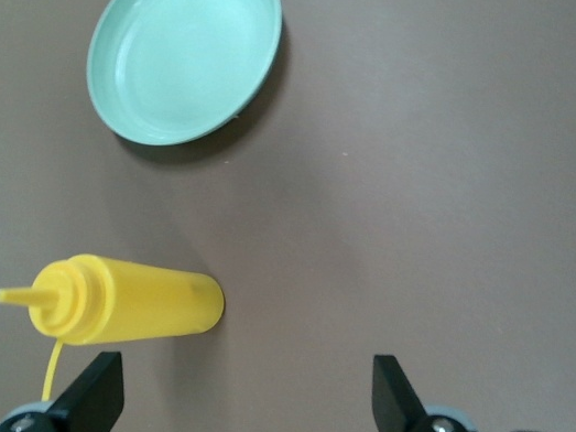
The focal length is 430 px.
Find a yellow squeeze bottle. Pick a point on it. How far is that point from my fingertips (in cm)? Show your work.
Where the fingertips would meet: at (252, 364), depth ≈ 16.4 cm
Yellow squeeze bottle: at (85, 300), depth ≈ 21.0 cm
Forward = object depth - fingertip depth = 21.0 - 16.4 = 4.6 cm
Right of the fingertips ≈ -8.6 cm
Down from the fingertips ≈ -1.5 cm
Total distance = √(forward² + right² + down²) = √(4.6² + (-8.6)² + (-1.5)²) = 9.9 cm
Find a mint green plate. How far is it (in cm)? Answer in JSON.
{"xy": [185, 41], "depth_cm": 40.5}
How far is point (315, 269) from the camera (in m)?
0.325
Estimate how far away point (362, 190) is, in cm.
32.6
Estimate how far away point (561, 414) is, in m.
0.258
